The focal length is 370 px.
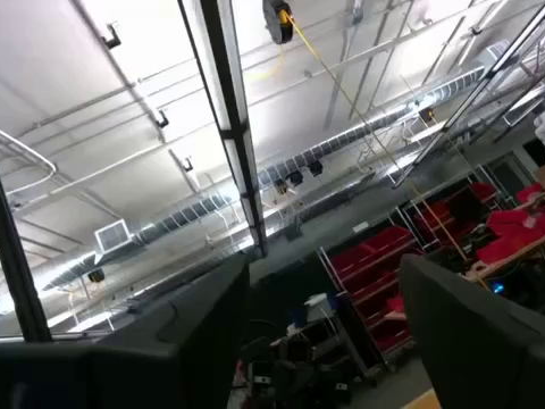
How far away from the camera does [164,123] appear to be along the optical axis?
2.939 metres

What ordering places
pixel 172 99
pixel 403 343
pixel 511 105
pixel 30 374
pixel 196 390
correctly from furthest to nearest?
pixel 511 105 > pixel 403 343 > pixel 172 99 > pixel 196 390 > pixel 30 374

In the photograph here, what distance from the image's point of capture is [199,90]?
2822 millimetres

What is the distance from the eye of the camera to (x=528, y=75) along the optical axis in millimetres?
4185

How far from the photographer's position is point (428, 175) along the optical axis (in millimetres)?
4538

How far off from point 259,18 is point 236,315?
267.1 centimetres

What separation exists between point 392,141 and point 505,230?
90.61 inches

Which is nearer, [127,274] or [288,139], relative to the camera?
[288,139]

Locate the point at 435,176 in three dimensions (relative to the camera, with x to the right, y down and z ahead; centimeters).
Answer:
(203.1, -34.7, 450.3)

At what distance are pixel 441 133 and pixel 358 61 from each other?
1.741m

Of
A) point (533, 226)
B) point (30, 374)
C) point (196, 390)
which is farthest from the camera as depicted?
point (533, 226)

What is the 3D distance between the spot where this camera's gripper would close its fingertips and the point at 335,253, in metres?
4.314

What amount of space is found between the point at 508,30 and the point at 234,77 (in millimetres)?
3415

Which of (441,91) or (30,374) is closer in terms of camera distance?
(30,374)

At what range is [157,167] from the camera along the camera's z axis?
3.414m

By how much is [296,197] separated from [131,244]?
1978 mm

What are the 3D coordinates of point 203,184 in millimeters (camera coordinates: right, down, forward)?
(-732, -212, 3992)

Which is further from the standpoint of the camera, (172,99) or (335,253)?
(335,253)

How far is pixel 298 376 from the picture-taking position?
1.940 ft

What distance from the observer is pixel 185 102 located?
9.431 ft

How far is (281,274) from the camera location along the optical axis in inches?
176.92

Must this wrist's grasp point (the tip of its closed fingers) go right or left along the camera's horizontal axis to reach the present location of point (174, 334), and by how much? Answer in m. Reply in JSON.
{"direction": "left", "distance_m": 0.032}

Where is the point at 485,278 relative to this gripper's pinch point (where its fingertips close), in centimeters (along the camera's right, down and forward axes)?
(134.2, 45.5, 216.9)

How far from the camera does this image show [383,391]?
343.8 cm

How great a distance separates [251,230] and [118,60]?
2507 mm

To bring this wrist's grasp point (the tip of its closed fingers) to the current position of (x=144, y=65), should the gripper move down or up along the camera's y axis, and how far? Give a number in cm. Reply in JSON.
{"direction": "up", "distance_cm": 91.7}

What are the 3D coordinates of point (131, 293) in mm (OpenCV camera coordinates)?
(-1735, 1096, 4591)
